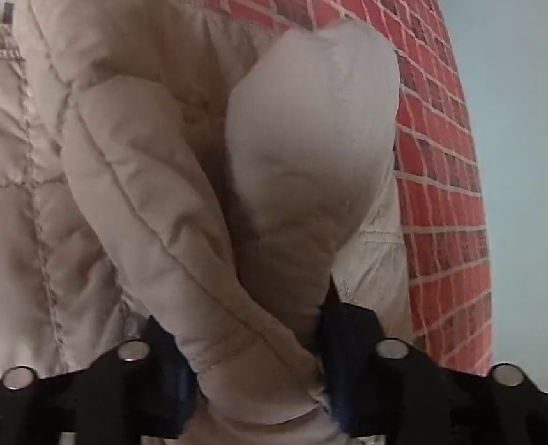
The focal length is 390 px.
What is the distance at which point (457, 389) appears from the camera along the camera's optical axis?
73 mm

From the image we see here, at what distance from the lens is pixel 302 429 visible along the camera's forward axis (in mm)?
95

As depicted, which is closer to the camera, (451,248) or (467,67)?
(451,248)

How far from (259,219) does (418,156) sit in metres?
0.321

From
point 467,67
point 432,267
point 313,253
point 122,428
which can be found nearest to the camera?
point 122,428

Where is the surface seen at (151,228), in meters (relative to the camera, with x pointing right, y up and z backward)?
(-0.028, -0.002, -0.088)

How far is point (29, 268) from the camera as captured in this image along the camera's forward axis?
11.6 centimetres

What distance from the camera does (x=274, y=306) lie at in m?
0.108

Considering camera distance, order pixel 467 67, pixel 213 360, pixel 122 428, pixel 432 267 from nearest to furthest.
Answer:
pixel 122 428 → pixel 213 360 → pixel 432 267 → pixel 467 67

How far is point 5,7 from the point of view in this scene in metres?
0.122

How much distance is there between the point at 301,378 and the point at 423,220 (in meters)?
0.318

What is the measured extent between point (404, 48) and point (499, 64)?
71.4cm

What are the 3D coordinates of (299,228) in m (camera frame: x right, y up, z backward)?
(0.007, -0.002, -0.113)

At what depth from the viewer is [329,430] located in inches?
3.76

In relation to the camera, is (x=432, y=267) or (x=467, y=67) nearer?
(x=432, y=267)

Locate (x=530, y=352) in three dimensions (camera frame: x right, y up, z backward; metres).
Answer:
(0.714, -0.387, -0.883)

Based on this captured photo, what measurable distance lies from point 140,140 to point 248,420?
77 mm

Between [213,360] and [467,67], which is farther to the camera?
[467,67]

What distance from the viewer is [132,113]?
0.091m

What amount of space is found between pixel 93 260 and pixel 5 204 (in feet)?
0.126

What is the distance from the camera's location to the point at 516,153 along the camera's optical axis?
2.937 ft

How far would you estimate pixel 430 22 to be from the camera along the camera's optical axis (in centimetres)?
52.0

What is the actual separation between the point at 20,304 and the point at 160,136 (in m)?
0.080
